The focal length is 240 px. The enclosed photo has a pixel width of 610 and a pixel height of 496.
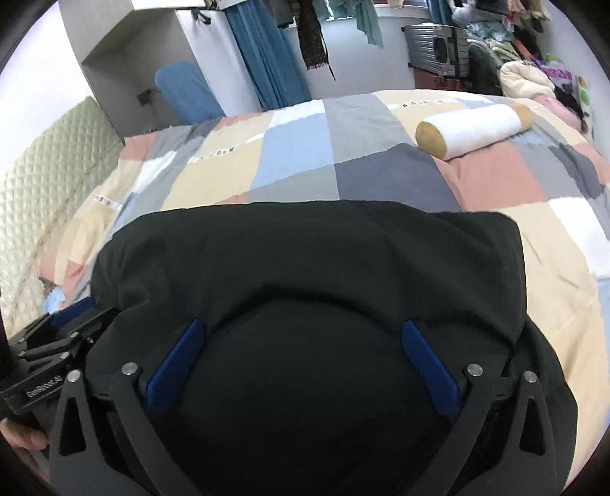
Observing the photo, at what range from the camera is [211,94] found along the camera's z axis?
1.008 metres

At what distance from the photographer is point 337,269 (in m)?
0.127

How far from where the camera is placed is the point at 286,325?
4.56 inches

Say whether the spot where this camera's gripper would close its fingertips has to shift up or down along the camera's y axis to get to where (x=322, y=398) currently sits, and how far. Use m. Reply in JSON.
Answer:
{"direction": "down", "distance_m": 0.028}

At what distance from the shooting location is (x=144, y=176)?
0.669 metres

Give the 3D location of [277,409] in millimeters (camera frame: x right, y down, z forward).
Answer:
(-11, 69, 86)

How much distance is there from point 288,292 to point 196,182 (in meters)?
0.492

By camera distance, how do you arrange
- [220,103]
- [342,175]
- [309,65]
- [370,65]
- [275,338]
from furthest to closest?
[370,65]
[220,103]
[309,65]
[342,175]
[275,338]

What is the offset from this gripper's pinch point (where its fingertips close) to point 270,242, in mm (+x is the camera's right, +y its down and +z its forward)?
(-19, -42, 8)

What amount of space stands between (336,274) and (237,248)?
6.0 cm

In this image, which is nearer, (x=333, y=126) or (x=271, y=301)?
(x=271, y=301)

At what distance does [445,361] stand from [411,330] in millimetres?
30

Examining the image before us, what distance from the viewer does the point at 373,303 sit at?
11.9 centimetres

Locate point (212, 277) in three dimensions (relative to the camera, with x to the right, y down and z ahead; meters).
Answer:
(-0.053, 0.015, 0.132)

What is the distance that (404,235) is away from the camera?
141mm

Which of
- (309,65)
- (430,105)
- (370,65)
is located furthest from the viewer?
(370,65)

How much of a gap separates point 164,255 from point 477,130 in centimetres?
48.4

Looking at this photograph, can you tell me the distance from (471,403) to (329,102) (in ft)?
2.452

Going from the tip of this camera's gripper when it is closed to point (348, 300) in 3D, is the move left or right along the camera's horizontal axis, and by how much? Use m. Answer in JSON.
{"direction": "right", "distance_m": 0.023}

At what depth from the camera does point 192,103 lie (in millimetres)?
861

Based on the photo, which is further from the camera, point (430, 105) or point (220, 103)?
point (220, 103)

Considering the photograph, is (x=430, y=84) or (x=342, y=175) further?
(x=430, y=84)

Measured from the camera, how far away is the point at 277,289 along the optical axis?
12.4cm

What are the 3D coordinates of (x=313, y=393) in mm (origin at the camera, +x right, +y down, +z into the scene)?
(5, 63, 91)

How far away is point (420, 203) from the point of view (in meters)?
0.286

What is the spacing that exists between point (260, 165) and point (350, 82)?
182.8 centimetres

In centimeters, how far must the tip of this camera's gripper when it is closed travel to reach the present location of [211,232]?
8.0
